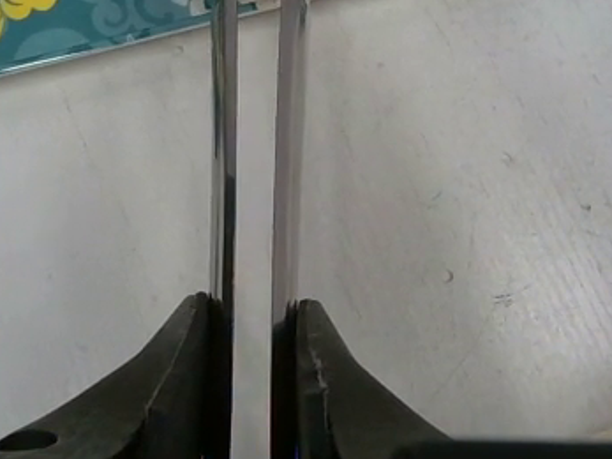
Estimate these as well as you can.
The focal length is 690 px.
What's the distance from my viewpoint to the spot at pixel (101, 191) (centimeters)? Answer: ~23.7 centimeters.
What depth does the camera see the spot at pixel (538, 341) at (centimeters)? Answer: ~23.4 centimeters.
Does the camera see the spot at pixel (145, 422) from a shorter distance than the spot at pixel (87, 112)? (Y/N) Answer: Y.
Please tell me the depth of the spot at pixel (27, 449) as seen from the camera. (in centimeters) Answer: ~6.8 centimeters.
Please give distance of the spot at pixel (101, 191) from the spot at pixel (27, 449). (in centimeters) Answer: ~17.8 centimeters.
